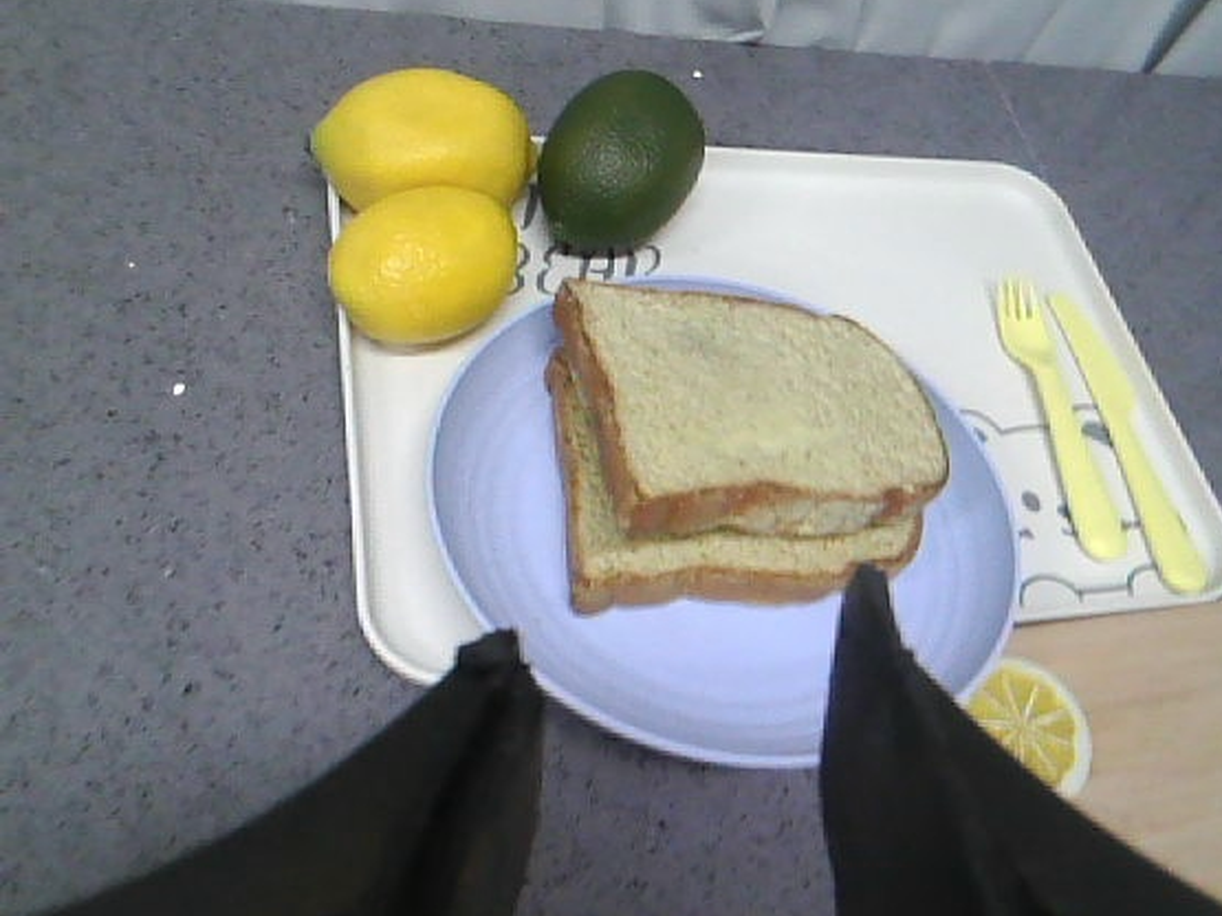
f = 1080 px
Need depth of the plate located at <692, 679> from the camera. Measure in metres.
around 0.372 m
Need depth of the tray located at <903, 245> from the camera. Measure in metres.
around 0.549 m
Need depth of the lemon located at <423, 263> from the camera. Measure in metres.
around 0.405 m
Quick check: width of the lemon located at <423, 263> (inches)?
around 2.7 in
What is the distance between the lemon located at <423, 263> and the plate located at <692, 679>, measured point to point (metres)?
around 0.183 m
